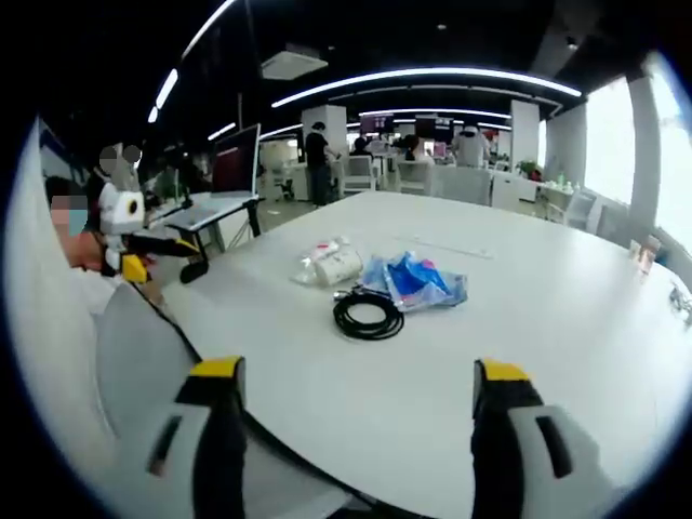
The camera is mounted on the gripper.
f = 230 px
Measure the width of the black coil from the image.
A) 7.0 cm
B) 4.2 cm
C) 11.5 cm
D) 2.5 cm
C
the depth at the black coil?
A) 81.5 cm
B) 125.9 cm
C) 34.2 cm
D) 52.8 cm
C
